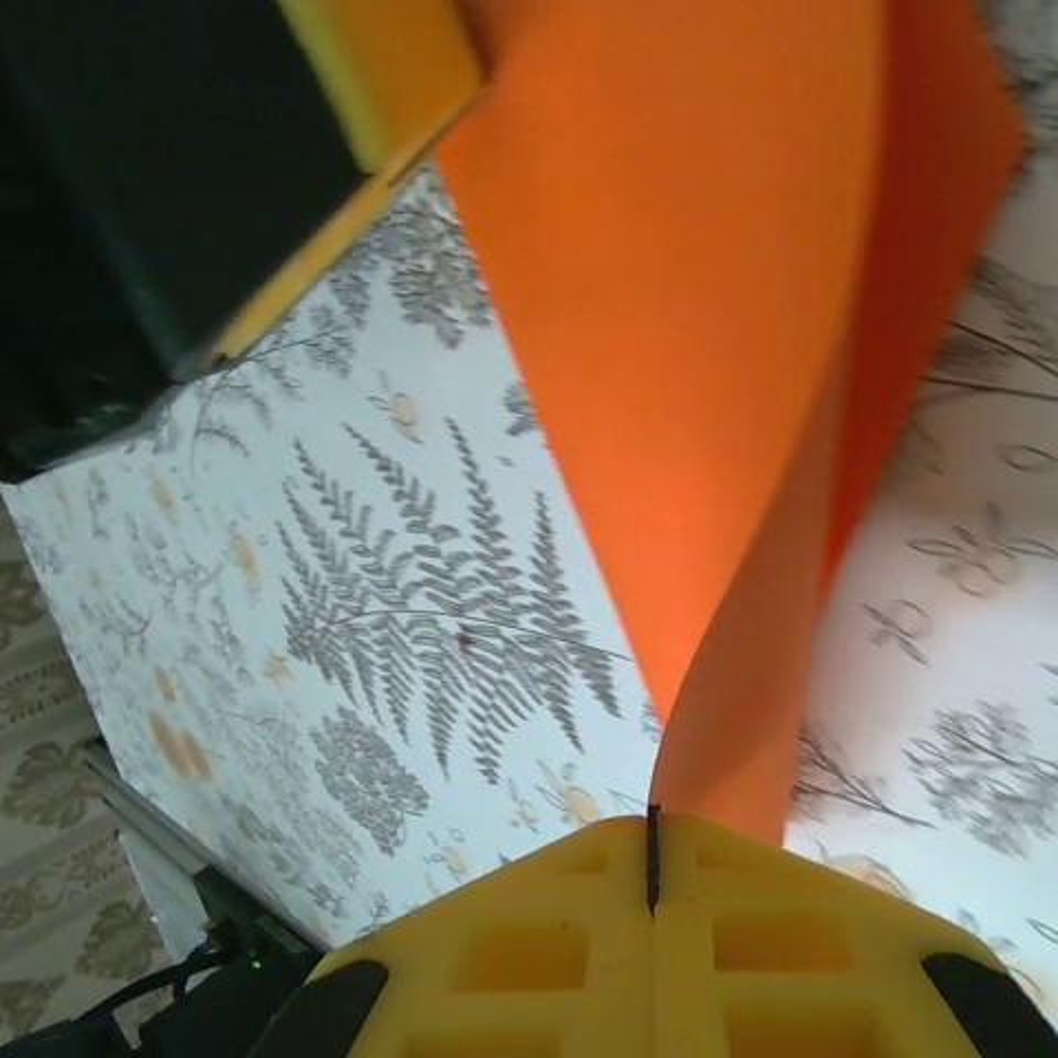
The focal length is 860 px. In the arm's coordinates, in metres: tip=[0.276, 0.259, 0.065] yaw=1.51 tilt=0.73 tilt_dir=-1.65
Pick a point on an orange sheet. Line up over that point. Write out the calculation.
Orange sheet: pixel (726, 199)
Where the gripper would land: (886, 649)
Gap right in the image ≈ -0.028 m
Gap up in the image ≈ 0.063 m
Image right, in the arm's axes = (cos(yaw), sin(yaw)) = (cos(1.51), sin(1.51)) = (0.061, 0.998)
Image up, in the arm's axes = (-sin(yaw), cos(yaw)) = (-0.998, 0.061)
Move = gap right × image right + gap up × image up = -0.028 × (0.061, 0.998) + 0.063 × (-0.998, 0.061) = (-0.065, -0.024) m
Goal = tip + move = (0.276, 0.259) + (-0.065, -0.024) = (0.211, 0.235) m
Distance to move = √((-0.065)² + (-0.024)²) = 0.069 m
Lined up already (within 0.02 m)? 0.069 ≥ 0.02, so no
